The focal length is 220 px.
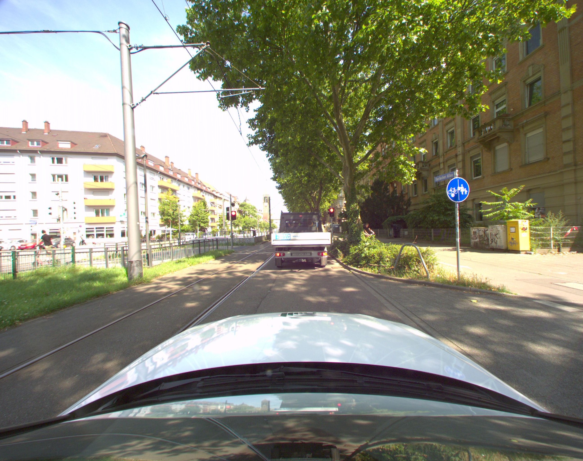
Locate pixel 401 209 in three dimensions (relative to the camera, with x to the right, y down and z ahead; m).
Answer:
(13.24, -2.40, 27.30)

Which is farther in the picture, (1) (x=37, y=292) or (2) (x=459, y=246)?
(2) (x=459, y=246)

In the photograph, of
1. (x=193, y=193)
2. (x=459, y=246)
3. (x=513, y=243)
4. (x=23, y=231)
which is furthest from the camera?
(x=193, y=193)

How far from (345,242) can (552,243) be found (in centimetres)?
833

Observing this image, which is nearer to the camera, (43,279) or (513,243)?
(43,279)

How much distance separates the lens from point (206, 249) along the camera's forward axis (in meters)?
13.9

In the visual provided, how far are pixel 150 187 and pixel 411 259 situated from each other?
54.2 meters

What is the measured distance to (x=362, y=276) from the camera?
6.72 meters

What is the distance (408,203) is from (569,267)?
21.5 meters

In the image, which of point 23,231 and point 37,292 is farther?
point 23,231

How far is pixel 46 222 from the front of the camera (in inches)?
1404

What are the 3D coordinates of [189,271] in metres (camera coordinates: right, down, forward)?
(-3.98, 1.58, 8.19)

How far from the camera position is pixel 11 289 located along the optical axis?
5.81m

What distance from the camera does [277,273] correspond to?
7511mm

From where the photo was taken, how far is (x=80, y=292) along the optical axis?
550 centimetres

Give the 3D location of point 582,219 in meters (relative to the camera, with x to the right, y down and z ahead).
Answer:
(15.30, -0.50, 11.63)

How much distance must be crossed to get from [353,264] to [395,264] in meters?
1.99

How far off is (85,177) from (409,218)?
162 ft

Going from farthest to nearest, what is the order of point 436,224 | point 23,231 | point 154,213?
point 154,213
point 23,231
point 436,224

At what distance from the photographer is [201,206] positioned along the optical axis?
49.1 m

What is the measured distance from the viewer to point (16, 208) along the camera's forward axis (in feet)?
115

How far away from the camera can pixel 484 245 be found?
10461 mm

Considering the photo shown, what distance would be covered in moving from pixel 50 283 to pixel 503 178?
2496 cm
